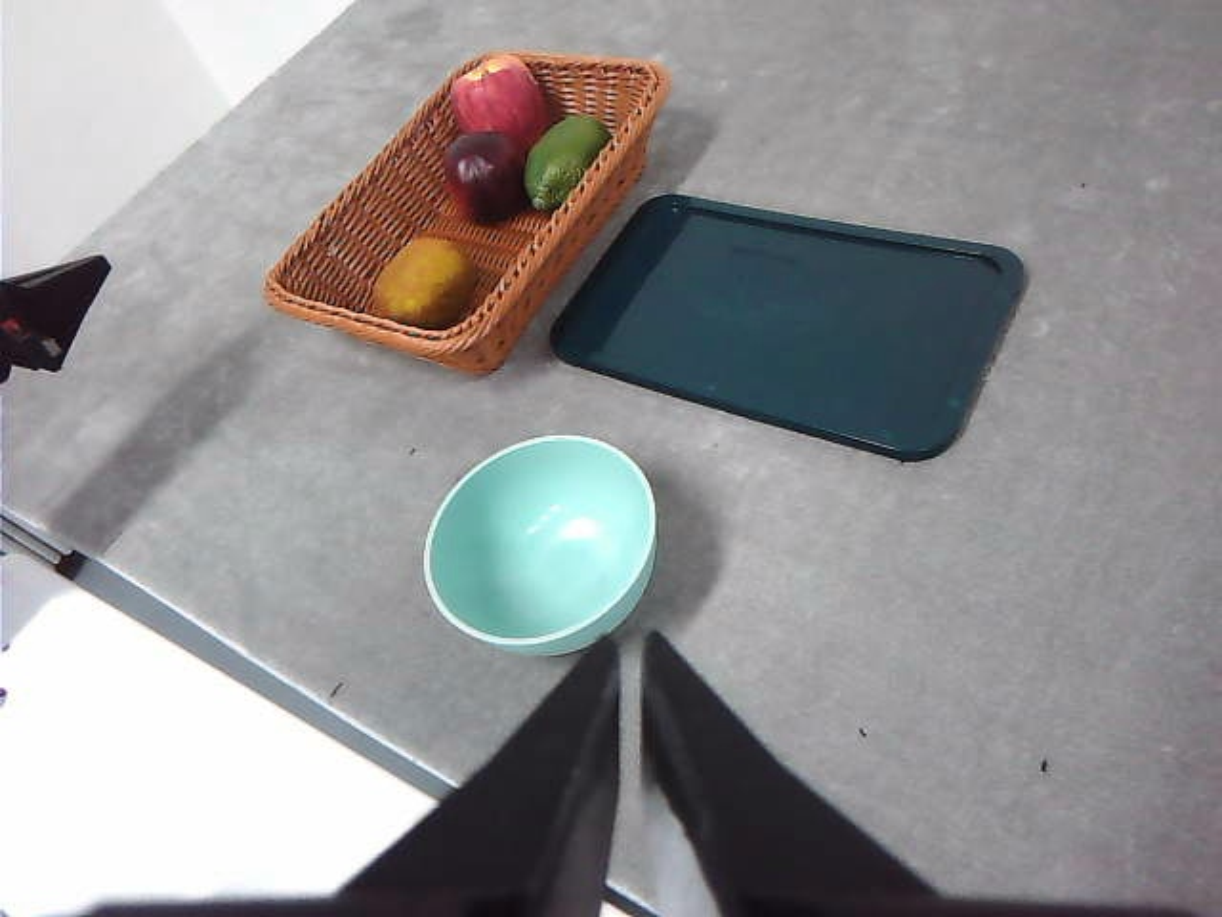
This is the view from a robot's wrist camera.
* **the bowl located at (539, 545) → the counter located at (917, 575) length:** 20.1 cm
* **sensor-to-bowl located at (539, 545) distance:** 48.2 cm
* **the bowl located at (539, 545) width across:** 12.0 cm
